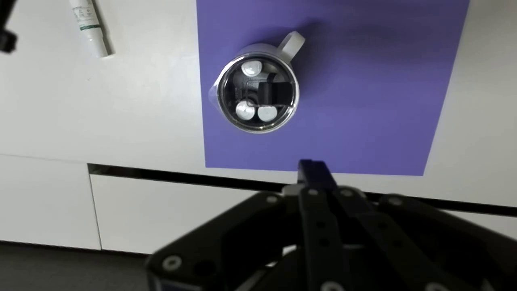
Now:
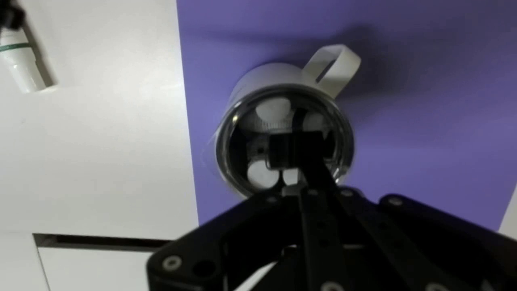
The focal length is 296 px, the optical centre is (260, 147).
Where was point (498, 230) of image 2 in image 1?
[422, 173]
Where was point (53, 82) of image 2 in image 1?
[112, 52]
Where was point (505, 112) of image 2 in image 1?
[419, 83]
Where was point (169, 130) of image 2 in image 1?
[187, 88]
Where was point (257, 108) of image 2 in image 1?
[242, 66]
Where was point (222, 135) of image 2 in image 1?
[221, 83]
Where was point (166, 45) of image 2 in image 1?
[188, 29]
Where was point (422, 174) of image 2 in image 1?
[364, 127]
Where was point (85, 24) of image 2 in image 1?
[136, 13]
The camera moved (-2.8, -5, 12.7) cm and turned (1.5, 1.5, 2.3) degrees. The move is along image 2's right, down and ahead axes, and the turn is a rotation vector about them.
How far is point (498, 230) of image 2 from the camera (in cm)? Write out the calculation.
Same point in image 1: (422, 173)
Lens distortion: small
Without the rotation = (422, 173) rotated by (-1.5, -1.5, -2.3) degrees = (413, 174)
Disparity in x = 413 - 498 = -85 px
Pixels from centre = 413 - 260 = 153 px
Depth = (focal length * move right - pixels from centre * move ahead) / disparity = (296 * (-2.8) - 153 * 12.7) / (-85) = (-828.8 - 1943.1) / (-85) = -2771.9 / (-85) = 32.6 cm
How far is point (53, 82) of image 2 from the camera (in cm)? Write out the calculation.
Same point in image 1: (112, 52)
Lens distortion: small
Without the rotation = (112, 52) rotated by (-1.5, -1.5, -2.3) degrees = (100, 65)
Disparity in x = 100 - 53 = 47 px
Pixels from centre = 100 - 260 = -160 px
Depth = (focal length * move right - pixels from centre * move ahead) / disparity = (296 * (-2.8) - (-160) * 12.7) / 47 = (-828.8 - (-2032)) / 47 = 1203.2 / 47 = 25.6 cm
